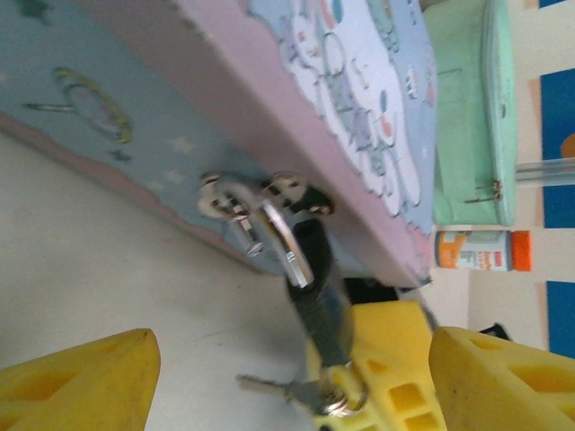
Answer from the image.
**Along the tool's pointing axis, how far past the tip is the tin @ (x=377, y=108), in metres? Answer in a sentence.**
Moving straight along its axis, the tool tip reaches the level of the tin @ (x=377, y=108) after 0.048 m.

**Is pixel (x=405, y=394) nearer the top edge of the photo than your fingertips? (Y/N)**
N.

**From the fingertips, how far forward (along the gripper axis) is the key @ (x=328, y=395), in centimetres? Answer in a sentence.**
The approach-axis offset between the TCP and the key @ (x=328, y=395) is 0.9 cm.

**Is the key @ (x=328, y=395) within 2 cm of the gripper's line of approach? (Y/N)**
N

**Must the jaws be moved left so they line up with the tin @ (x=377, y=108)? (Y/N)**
N

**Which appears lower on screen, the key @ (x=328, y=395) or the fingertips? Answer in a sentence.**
In the frame, the key @ (x=328, y=395) appears lower than the fingertips.

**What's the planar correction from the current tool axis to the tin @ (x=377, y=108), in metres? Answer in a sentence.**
The sideways and vertical offset from the gripper's axis to the tin @ (x=377, y=108) is 0.027 m to the right and 0.054 m up.

